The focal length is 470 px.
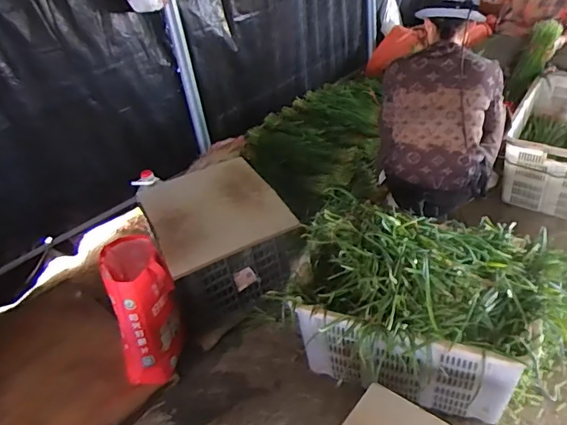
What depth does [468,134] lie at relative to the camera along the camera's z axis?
1.451 m

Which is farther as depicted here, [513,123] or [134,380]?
[513,123]

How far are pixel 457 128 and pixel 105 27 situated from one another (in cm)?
127.0

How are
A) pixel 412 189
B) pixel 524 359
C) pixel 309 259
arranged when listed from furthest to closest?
pixel 412 189
pixel 309 259
pixel 524 359

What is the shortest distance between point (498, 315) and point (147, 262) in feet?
3.202

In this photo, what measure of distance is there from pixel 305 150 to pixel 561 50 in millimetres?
1299

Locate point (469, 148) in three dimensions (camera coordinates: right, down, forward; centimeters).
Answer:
(58.8, -20.3, 146.1)

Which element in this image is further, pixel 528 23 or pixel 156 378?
pixel 528 23

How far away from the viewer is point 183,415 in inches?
57.61

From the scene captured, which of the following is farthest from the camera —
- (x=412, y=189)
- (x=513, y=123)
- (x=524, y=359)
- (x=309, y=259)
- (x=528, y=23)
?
(x=528, y=23)

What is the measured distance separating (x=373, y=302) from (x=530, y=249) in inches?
20.63

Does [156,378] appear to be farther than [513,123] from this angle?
No

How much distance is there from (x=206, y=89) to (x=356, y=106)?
66.6cm

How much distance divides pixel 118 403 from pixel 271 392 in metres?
0.487

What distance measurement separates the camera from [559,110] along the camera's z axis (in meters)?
2.181

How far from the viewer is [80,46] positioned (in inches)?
66.49

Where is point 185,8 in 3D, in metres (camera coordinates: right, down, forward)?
(-0.387, -0.811, 1.916)

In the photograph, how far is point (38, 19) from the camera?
5.057ft

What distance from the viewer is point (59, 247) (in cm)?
203.1

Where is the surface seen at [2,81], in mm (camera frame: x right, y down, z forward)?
(-907, -425, 1604)

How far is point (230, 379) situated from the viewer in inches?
59.94

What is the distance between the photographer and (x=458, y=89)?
143.2cm

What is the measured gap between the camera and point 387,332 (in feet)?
3.776
